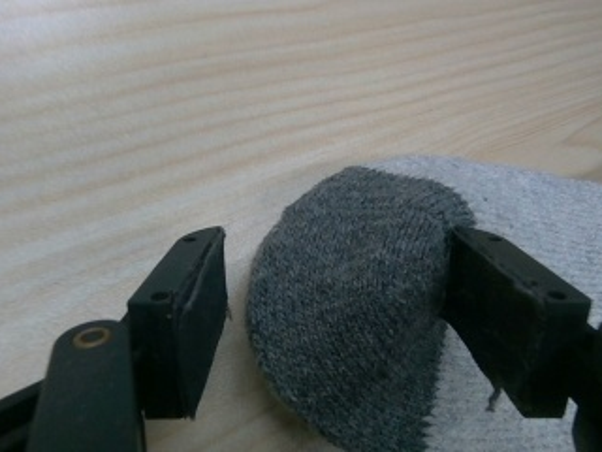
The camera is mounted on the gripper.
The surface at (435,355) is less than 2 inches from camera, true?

No.

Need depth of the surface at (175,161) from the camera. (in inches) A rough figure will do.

5

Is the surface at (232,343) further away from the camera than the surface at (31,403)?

Yes.

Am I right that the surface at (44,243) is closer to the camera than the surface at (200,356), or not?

No.

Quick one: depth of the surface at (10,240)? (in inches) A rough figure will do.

4

